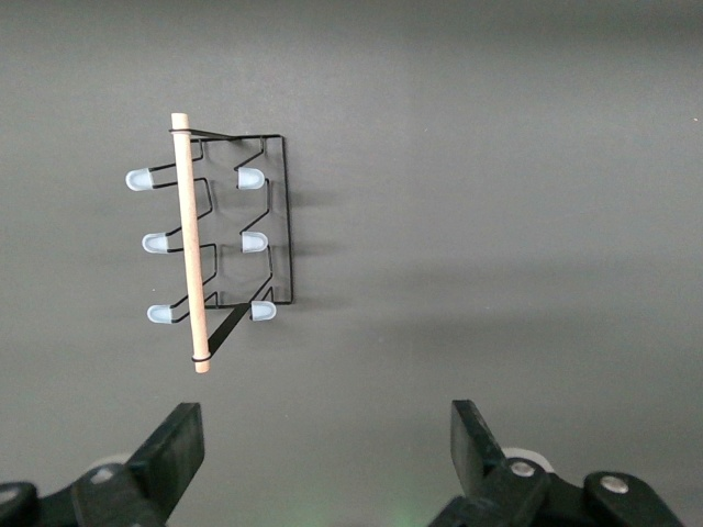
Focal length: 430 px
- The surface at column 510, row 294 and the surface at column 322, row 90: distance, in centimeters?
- Close to 37.0 cm.
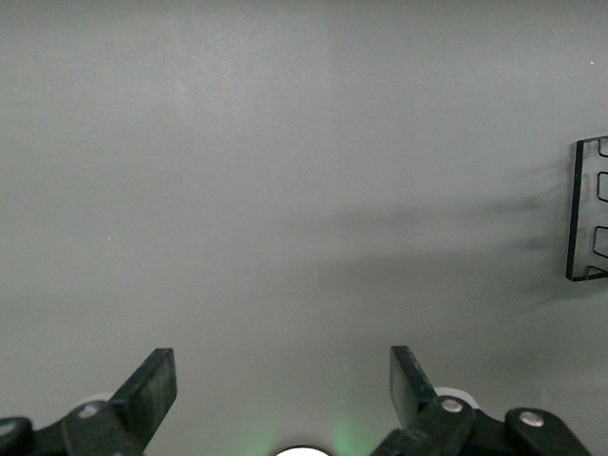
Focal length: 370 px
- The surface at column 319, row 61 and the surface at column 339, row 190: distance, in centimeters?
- Close to 18.2 cm.
